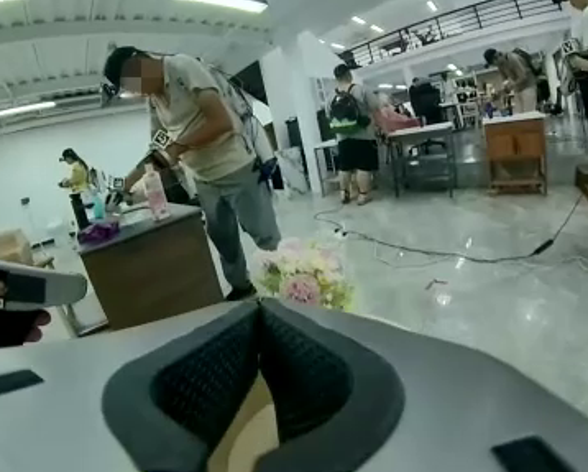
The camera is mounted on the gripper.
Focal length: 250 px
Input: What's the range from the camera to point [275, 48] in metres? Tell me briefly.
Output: Roughly 3.39 m.
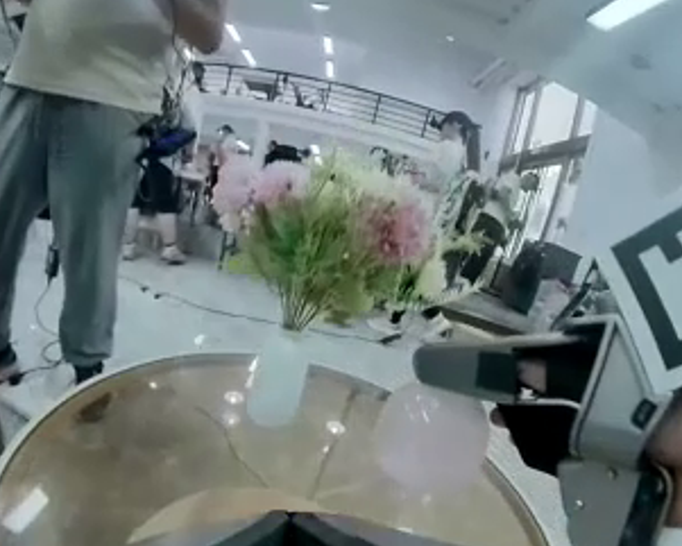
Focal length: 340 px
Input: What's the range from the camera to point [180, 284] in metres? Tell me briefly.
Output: Roughly 2.16 m.
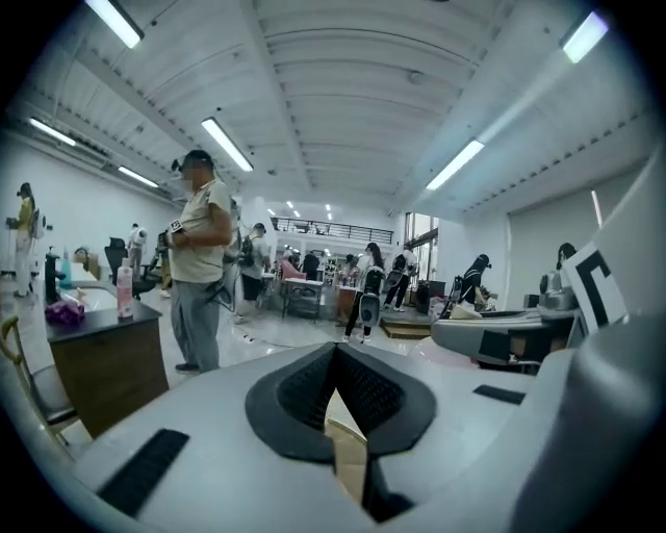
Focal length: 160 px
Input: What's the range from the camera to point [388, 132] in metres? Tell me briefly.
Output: Roughly 1.56 m.
